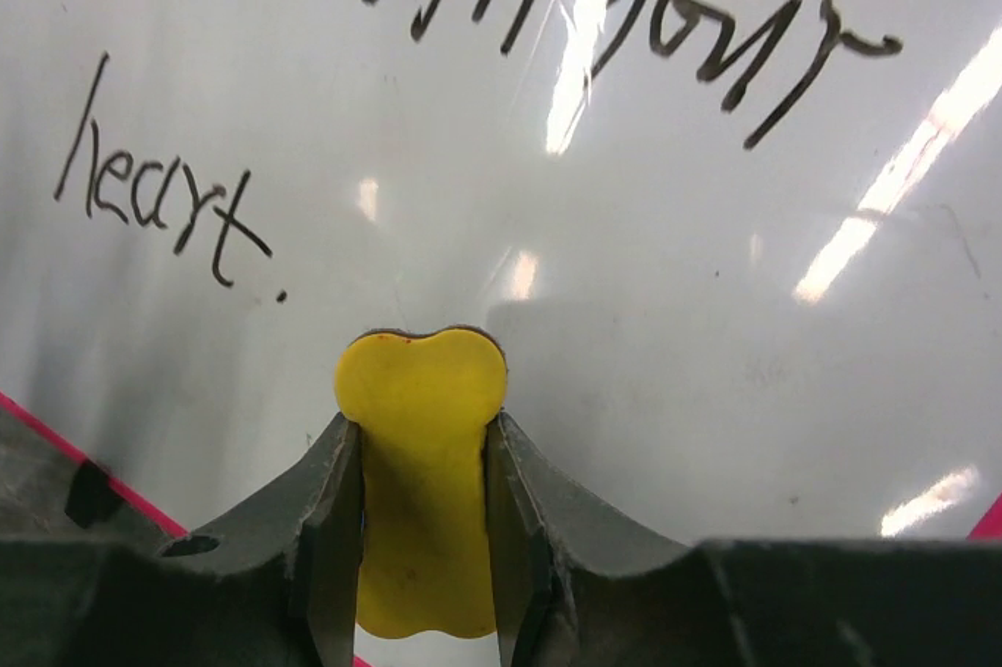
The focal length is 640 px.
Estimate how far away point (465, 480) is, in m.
0.133
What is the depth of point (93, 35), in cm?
24.4
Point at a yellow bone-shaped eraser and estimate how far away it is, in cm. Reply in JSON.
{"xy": [417, 384], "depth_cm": 13.3}
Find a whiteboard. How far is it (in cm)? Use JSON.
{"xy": [741, 242], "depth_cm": 16.4}
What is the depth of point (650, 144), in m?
0.170
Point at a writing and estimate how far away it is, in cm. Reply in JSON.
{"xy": [759, 44], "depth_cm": 15.8}
